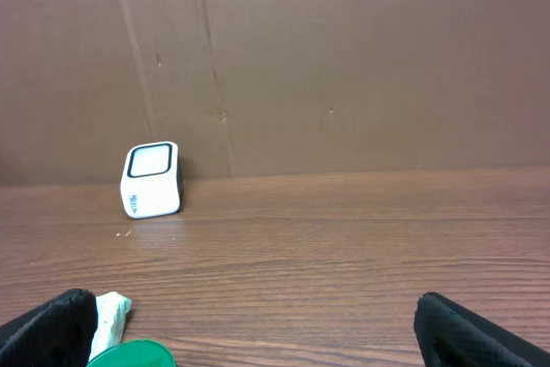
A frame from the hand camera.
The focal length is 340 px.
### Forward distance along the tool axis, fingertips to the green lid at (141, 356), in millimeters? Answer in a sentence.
For the fingertips to be even with the green lid at (141, 356), the arm must advance 70mm.

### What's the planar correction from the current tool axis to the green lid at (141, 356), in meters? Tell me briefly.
The gripper should go 0.071m to the left and 0.110m down.

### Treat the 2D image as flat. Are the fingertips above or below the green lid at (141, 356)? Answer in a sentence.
The fingertips appear above the green lid at (141, 356) in the 2D image.

